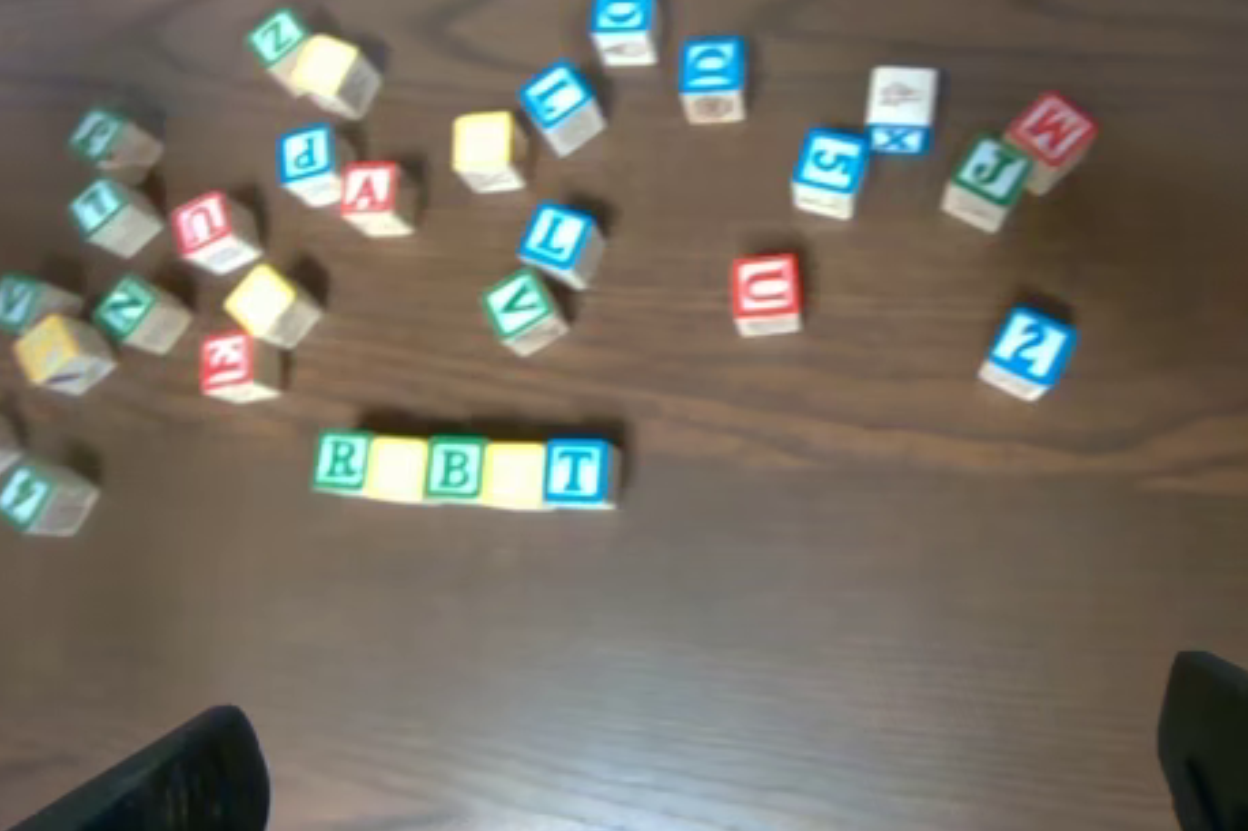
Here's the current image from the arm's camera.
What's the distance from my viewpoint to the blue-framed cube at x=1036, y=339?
394 millimeters
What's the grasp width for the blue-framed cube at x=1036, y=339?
31 millimeters
